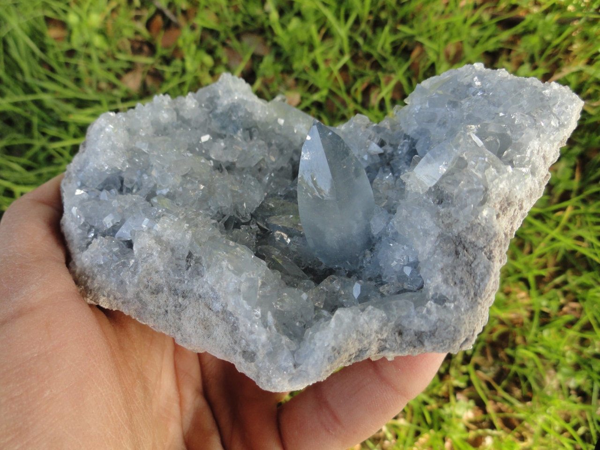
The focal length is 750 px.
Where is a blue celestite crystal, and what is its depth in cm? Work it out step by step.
Position in the image: (310, 219)
Endpoints: (69, 248), (540, 190)
Apparent span = √((540 - 69)² + (248 - 190)²) = 475 px
Physical span ≈ 11.5 cm
Depth = focal length × physical span / apparent span = 750 × 11.5 / 475 = 18.2 cm
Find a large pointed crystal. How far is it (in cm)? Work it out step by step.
Position in the image: (333, 198)
Endpoints: (320, 122), (345, 266)
Apparent span = √((345 - 320)² + (266 - 122)²) = 146 px
Physical span ≈ 3.5 cm
Depth = focal length × physical span / apparent span = 750 × 3.5 / 146 = 18.0 cm
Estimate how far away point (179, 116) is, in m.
0.218
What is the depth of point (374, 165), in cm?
20.2
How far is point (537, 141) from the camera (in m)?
0.178
